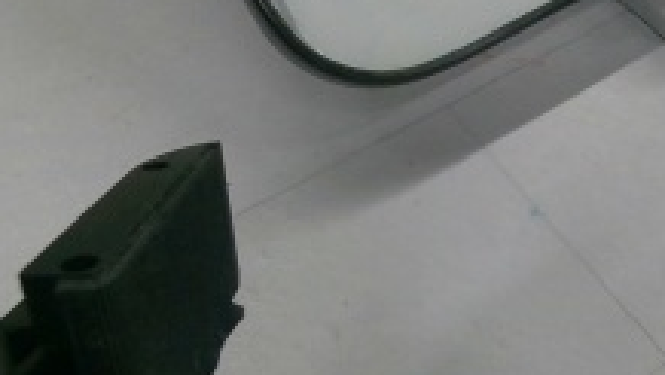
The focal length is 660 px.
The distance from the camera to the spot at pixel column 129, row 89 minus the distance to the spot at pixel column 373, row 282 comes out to 4.8 centimeters.
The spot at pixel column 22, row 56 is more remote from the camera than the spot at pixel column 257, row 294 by 5.9 centimeters.
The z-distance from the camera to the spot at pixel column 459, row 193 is 17.5 centimeters.
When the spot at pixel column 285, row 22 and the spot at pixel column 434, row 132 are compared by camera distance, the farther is the spot at pixel column 434, row 132.
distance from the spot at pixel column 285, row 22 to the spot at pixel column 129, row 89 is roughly 7.7 centimeters
